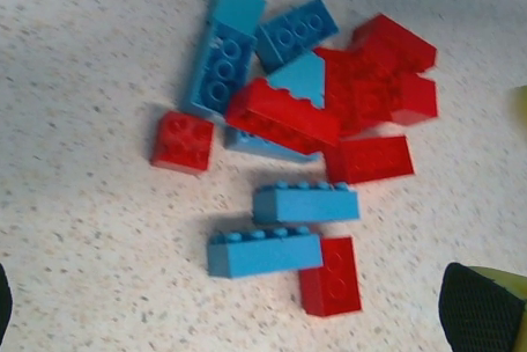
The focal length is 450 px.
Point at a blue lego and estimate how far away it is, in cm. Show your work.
Pixel: (283, 249)
Edge pixels: (208, 257), (319, 246)
Apparent size = sqrt((319 - 208)^2 + (257 - 246)^2) = 112 px
True size ≈ 6.9 cm
Distance = focal length * true size / apparent size = 450 * 6.9 / 112 = 27.7 cm
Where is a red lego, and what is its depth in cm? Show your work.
Pixel: (329, 287)
Edge pixels: (322, 239), (333, 314)
Apparent size = sqrt((333 - 322)^2 + (314 - 239)^2) = 76 px
True size ≈ 4.6 cm
Distance = focal length * true size / apparent size = 450 * 4.6 / 76 = 27.2 cm
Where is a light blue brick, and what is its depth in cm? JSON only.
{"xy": [306, 24], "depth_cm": 33.3}
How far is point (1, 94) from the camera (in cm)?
25.3
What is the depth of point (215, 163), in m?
0.297
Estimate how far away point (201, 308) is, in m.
0.270
